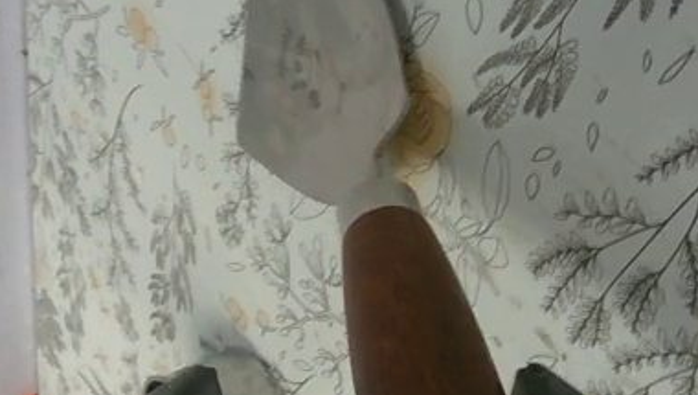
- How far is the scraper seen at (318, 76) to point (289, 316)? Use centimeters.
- In the real scene, the scraper seen at (318, 76) and point (289, 316) are separated by 9.8 centimetres, point to point.
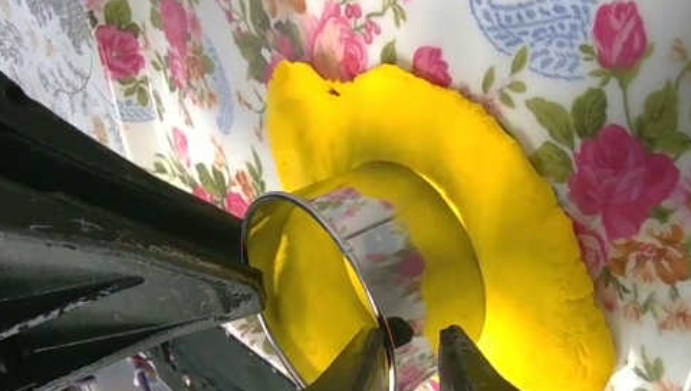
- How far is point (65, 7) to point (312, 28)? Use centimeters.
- In the real scene, point (65, 7) and point (312, 28) are separated by 24.0 centimetres, point to point.
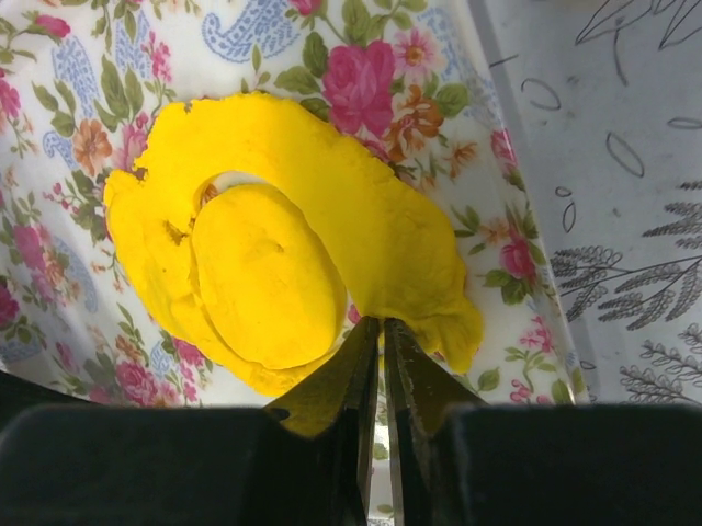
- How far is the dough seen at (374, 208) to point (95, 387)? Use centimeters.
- In the real scene, the dough seen at (374, 208) and point (95, 387) are separated by 20.9 centimetres, point to point.
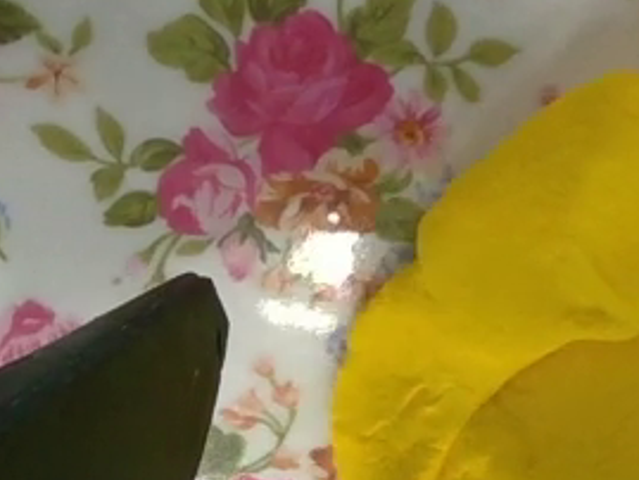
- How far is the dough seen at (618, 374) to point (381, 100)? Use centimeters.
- In the real scene, the dough seen at (618, 374) and point (381, 100) are separated by 5.8 centimetres, point to point.
